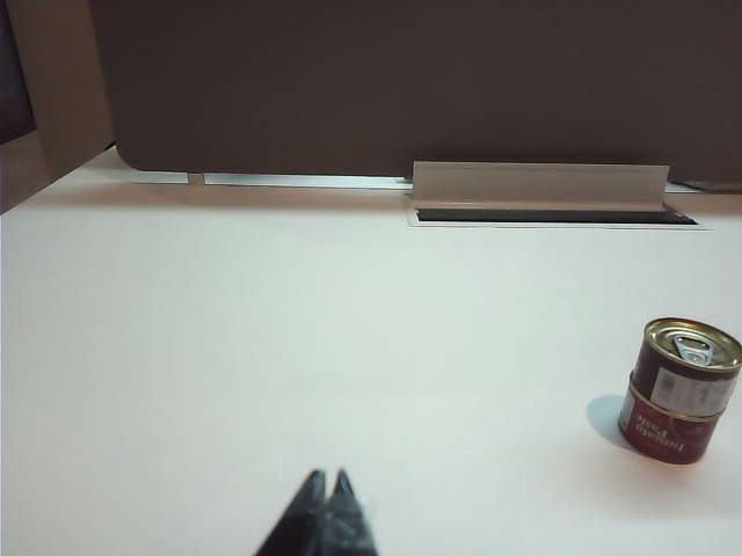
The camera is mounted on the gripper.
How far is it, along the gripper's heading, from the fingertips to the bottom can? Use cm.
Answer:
17.6 cm
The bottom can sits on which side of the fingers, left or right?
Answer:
right
